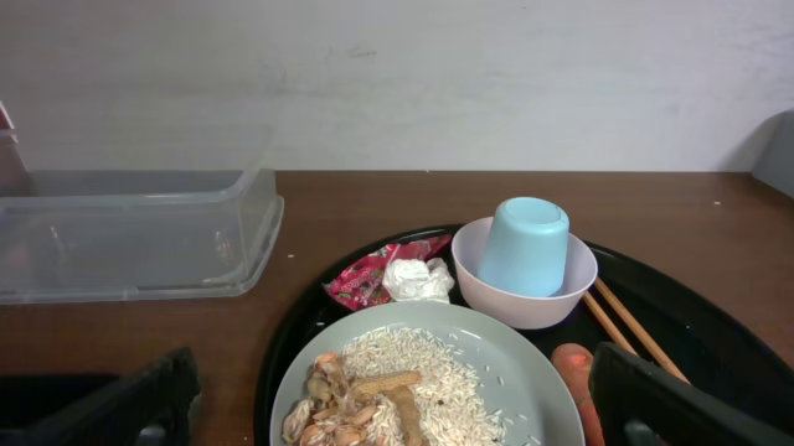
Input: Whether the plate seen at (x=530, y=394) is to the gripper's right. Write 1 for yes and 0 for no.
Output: 1
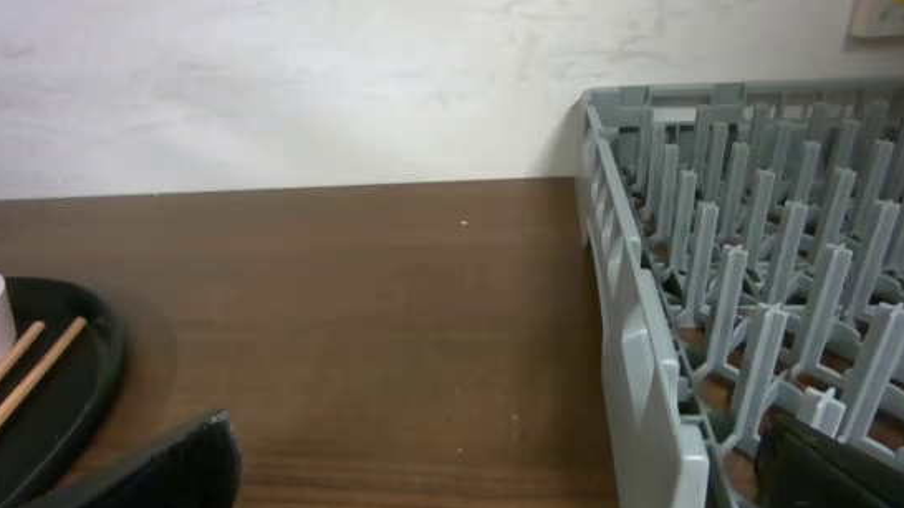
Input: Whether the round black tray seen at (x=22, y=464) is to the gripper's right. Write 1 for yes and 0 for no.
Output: 0
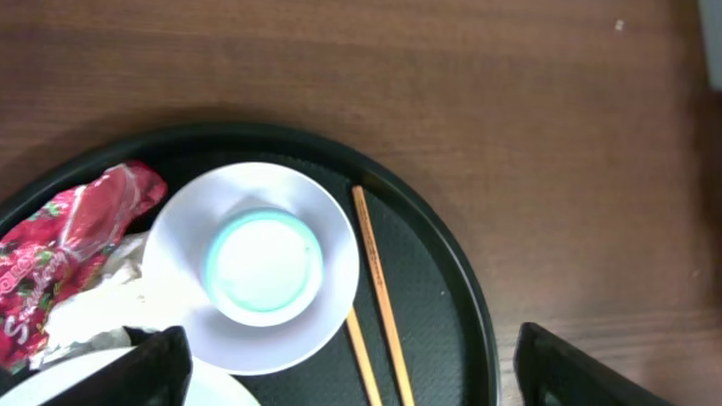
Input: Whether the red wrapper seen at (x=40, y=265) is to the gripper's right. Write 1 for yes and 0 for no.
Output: 0
